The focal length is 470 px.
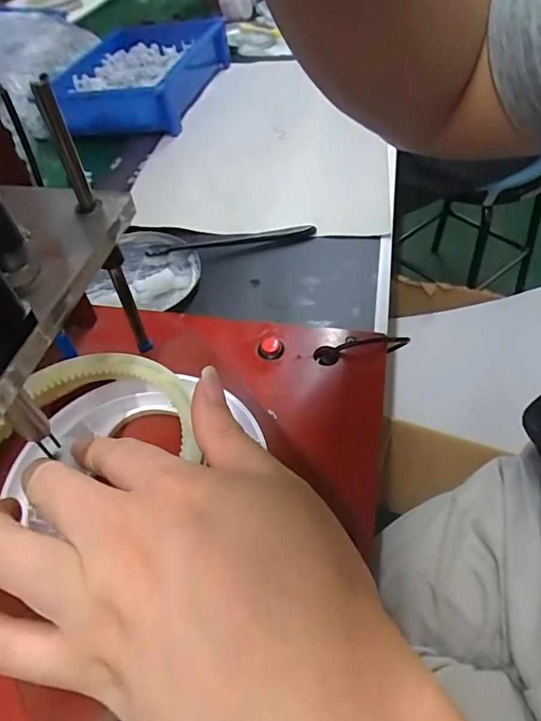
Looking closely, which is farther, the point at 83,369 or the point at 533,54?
the point at 83,369

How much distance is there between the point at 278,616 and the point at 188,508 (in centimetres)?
4.4

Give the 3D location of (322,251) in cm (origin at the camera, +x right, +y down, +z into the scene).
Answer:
(5.2, -11.0, 47.9)

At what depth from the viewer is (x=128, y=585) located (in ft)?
0.489

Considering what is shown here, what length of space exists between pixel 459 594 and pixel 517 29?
0.393 metres

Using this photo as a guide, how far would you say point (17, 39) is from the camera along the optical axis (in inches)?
28.18

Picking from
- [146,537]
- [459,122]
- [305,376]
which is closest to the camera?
[146,537]

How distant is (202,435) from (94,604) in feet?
0.236

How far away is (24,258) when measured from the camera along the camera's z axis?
0.196 meters

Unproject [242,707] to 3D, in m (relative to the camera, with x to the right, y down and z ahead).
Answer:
(-0.008, 0.095, 0.130)

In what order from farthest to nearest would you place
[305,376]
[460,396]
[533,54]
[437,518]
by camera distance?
1. [460,396]
2. [437,518]
3. [305,376]
4. [533,54]

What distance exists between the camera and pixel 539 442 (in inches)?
15.50

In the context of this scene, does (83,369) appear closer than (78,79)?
Yes

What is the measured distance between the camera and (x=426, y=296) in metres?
1.035

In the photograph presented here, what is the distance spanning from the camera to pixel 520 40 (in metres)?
0.220

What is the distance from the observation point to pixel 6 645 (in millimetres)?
153

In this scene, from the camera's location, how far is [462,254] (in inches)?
66.45

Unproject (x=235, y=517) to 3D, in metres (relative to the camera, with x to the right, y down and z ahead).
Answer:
(-0.012, 0.053, 0.159)

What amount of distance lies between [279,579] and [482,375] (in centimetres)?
96.5

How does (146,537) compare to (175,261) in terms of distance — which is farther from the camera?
(175,261)

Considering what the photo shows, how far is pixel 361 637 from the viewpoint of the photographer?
13.7 centimetres

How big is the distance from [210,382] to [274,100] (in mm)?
683

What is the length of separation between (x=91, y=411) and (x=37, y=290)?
9.1 cm
